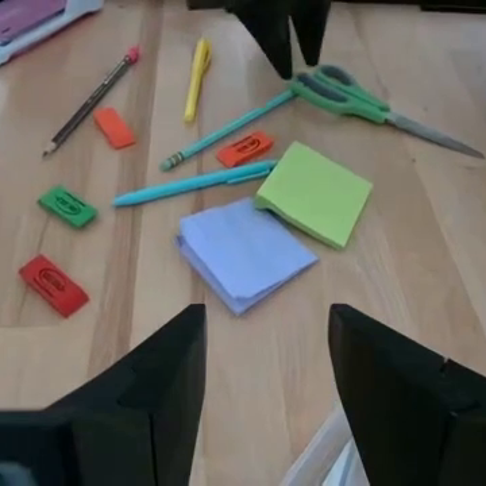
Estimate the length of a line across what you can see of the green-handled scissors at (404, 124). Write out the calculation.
Real span ≈ 16.9 cm
Opposite edges: (301, 73), (461, 153)
Span in pixels = √((461 − 301)² + (153 − 73)²) = 179 px
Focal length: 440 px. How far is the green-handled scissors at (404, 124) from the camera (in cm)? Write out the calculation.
Distance = focal length × real span ÷ span in pixels = 440 × 16.9 ÷ 179 = 41.5 cm
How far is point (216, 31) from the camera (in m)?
0.50
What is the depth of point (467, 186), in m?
0.37
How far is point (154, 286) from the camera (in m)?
0.30
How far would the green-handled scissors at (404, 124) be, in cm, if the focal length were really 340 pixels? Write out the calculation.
Distance = focal length × real span ÷ span in pixels = 340 × 16.9 ÷ 179 = 32.1 cm
